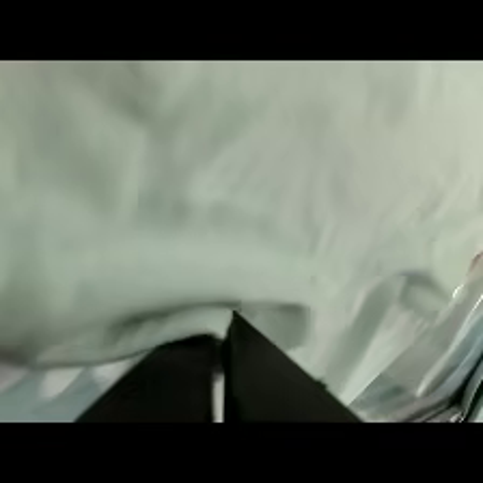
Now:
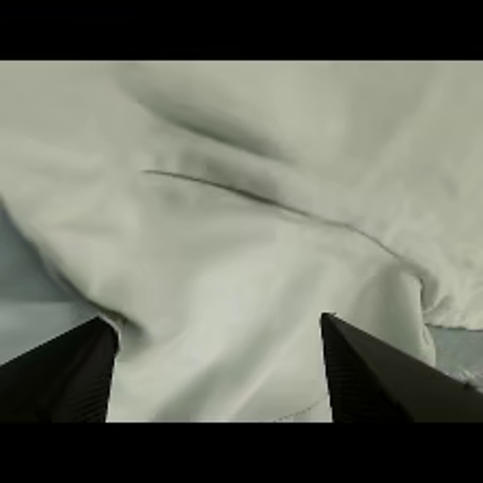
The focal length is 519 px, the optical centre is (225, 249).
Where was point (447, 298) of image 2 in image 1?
[326, 315]
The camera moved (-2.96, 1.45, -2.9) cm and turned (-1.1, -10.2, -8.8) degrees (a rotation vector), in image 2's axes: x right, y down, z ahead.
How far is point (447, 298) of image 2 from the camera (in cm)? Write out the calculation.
Same point in image 1: (326, 315)
Lens distortion: small
Without the rotation = (326, 315) rotated by (1.1, 10.2, 8.8) degrees = (414, 331)
Shift in x = 414 - 447 = -33 px
Pixels from centre = 414 - 225 = 189 px
Depth = (focal length × move right - pixels from centre × move ahead) / shift = (519 × (-2.96) - 189 × (-2.9)) / (-33) = (-1536.24 - (-548.1)) / (-33) = -988.14 / (-33) = 29.9 cm
